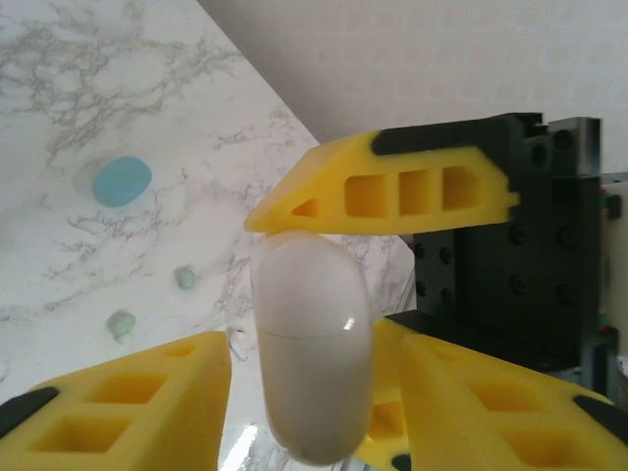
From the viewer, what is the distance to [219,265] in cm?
43.7

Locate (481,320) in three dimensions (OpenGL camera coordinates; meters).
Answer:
(0.060, -0.031, -0.136)

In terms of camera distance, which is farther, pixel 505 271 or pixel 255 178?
pixel 255 178

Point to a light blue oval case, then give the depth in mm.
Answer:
(123, 181), 380 mm

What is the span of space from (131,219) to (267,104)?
0.32 metres

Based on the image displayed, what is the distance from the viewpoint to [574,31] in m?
0.50

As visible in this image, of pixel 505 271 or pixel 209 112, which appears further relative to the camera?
pixel 209 112

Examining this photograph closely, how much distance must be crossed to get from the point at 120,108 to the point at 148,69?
87mm

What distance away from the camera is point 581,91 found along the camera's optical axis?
1.726 feet

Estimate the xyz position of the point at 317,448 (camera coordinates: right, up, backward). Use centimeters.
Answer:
(0.1, -3.7, -6.5)

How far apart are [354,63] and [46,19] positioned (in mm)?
430

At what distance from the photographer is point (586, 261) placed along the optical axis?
0.10 meters

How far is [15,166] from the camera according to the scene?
1.136 ft

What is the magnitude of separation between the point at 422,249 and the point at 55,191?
1.164ft

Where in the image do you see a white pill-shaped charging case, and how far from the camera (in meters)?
(312, 343), 0.063 meters

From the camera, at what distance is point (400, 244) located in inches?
27.38

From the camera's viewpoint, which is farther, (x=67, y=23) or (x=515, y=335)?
(x=67, y=23)

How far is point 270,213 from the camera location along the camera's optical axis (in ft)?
0.30

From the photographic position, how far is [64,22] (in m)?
0.45
